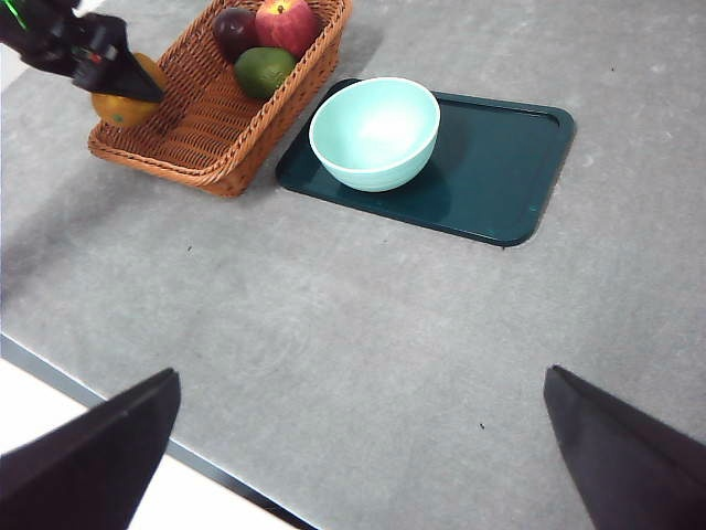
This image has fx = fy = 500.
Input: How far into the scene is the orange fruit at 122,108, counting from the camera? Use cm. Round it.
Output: 49 cm
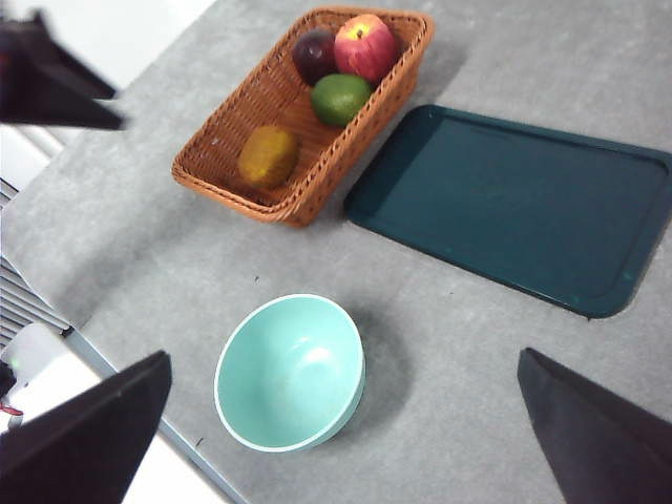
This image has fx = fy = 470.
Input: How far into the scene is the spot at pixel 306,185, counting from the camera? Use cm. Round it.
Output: 44 cm
